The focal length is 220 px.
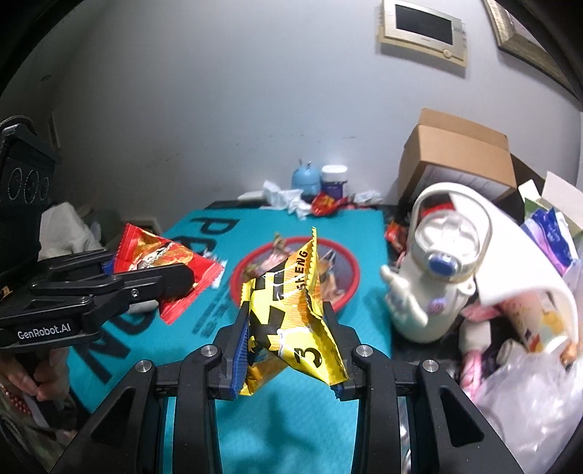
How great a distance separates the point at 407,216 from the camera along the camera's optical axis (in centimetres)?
50.2

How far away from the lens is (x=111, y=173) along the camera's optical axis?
0.923 m

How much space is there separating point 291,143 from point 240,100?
211 millimetres

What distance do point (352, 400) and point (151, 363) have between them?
0.218 metres

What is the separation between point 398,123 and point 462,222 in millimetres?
417

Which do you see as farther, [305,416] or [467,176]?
[467,176]

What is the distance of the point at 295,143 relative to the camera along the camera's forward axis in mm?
586

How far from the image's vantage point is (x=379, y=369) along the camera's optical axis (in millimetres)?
64

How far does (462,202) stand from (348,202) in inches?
12.87

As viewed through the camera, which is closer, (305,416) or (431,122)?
(305,416)

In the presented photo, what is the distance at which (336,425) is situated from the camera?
177 millimetres

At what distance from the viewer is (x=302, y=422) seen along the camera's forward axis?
0.610 ft

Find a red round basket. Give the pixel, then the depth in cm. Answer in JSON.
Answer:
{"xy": [237, 274], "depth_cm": 32.2}

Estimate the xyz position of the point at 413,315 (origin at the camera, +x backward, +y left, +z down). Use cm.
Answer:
(-19.5, -12.9, 6.8)

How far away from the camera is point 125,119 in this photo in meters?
0.693

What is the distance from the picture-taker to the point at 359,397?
63 mm

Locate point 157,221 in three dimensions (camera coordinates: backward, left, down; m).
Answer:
(-0.989, 0.651, -0.139)
